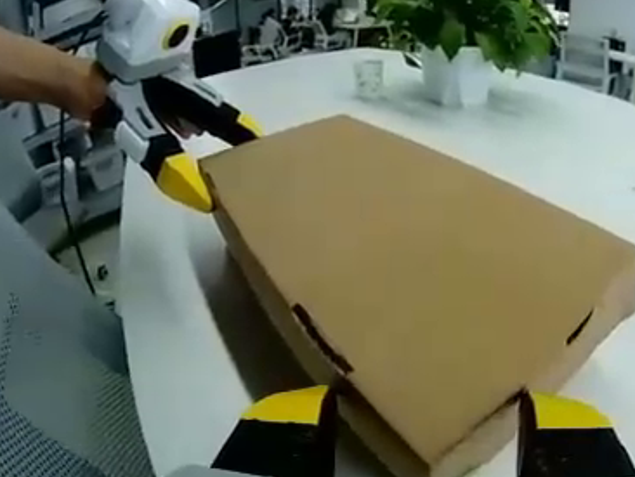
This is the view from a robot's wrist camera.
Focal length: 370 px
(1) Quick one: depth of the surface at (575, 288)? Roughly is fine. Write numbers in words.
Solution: eleven centimetres
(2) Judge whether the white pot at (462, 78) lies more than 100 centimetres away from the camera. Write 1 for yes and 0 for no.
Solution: 0
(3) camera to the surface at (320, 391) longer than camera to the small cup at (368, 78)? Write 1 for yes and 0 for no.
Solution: 0
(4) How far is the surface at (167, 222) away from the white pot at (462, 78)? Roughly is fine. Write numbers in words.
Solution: fifty-seven centimetres
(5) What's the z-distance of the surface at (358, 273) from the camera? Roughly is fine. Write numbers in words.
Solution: fifteen centimetres
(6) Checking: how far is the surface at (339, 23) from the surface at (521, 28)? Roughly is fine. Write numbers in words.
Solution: five hundred seventy-six centimetres
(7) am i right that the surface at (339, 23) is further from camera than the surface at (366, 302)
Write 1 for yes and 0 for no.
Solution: 1
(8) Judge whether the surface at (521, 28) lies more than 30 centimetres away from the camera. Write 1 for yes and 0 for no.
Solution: 1
